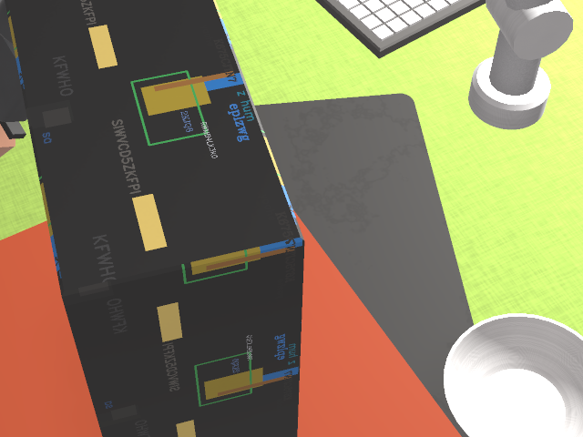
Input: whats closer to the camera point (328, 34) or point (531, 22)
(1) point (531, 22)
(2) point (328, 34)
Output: 1
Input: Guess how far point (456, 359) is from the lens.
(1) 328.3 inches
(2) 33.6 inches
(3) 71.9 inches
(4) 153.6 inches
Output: 2
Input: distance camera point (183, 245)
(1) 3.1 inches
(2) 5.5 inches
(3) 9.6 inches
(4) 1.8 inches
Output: 3
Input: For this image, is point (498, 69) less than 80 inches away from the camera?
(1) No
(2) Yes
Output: 2
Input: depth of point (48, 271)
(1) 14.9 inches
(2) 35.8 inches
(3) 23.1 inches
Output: 3
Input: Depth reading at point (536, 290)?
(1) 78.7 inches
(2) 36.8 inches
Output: 2
